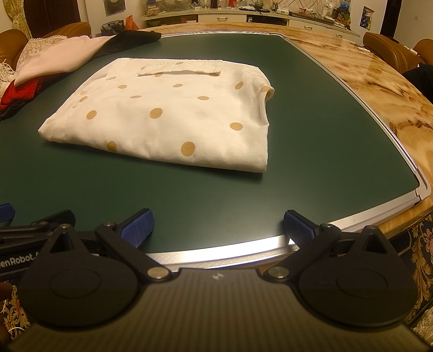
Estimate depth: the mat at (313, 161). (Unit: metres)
Around 0.190 metres.
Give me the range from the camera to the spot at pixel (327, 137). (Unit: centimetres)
Roughly 21.4 centimetres.
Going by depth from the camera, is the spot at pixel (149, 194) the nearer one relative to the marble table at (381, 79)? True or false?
True.
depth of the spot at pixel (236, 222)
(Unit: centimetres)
The camera is 15.2 centimetres from the spot at pixel (236, 222).
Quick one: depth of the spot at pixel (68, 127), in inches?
Around 7.3 inches.
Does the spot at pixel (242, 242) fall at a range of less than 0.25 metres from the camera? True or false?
True.
